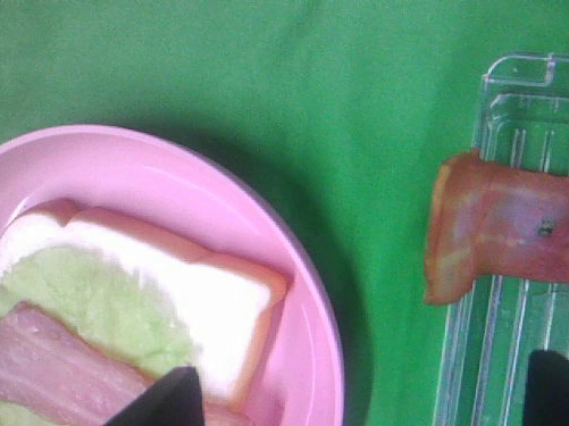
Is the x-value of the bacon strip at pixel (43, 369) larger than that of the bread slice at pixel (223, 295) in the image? No.
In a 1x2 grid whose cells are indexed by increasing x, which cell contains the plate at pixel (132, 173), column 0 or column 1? Column 0.
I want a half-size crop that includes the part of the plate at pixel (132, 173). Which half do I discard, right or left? Right.
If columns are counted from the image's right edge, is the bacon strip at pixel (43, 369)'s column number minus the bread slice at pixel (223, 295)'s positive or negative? Positive.
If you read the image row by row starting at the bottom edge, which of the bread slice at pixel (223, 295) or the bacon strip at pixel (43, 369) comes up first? The bacon strip.
